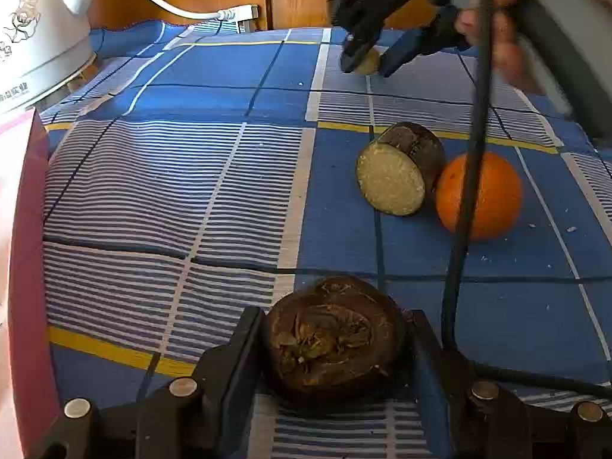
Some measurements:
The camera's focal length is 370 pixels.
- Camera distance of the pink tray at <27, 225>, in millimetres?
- 121 millimetres
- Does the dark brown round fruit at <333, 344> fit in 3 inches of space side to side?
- yes
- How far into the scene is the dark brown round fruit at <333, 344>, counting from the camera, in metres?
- 0.10 metres
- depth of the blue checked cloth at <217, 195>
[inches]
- 7 inches
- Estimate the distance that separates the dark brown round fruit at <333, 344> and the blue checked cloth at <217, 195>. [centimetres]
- 10 centimetres
